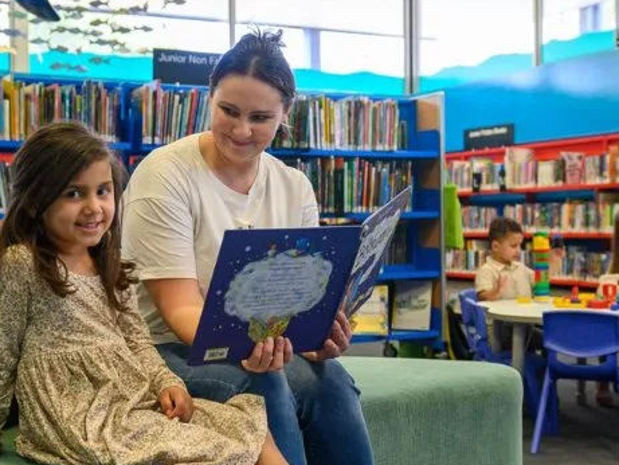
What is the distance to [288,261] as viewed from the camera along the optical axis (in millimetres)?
1664

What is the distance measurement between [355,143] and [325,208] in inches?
18.1

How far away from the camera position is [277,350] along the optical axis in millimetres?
1776

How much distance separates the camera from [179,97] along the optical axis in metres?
5.17

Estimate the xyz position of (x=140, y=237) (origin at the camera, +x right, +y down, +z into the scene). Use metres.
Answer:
(-0.34, 0.01, 1.95)

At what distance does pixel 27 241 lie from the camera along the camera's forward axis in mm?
1794

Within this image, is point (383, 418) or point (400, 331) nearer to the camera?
point (383, 418)

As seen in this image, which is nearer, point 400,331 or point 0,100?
point 0,100

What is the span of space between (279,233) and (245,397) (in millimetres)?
351

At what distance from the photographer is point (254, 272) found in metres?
1.62

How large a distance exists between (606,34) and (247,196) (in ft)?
23.3

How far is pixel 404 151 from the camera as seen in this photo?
19.5 feet

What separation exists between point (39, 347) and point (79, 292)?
126 millimetres

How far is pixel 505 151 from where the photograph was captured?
881 centimetres

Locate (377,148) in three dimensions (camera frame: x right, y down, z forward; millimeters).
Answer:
(413, -505, 5869)

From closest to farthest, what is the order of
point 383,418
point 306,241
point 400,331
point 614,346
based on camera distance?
point 306,241, point 383,418, point 614,346, point 400,331

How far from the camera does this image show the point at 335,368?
1.97 m

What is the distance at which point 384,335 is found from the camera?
18.8 feet

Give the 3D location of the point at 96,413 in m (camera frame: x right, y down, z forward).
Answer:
(-0.37, 0.32, 1.68)

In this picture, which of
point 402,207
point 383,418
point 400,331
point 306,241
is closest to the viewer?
point 306,241

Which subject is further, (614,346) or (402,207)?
(614,346)

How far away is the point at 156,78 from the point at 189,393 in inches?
142

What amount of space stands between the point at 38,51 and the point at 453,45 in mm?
4349
